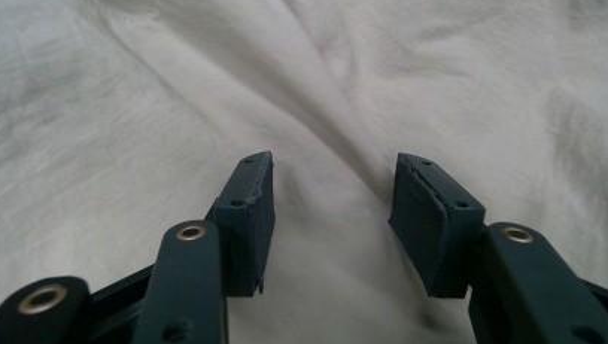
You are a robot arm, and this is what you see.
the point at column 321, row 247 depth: 0.139 meters
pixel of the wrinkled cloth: column 313, row 81
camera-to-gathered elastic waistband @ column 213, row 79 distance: not in the image
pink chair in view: no
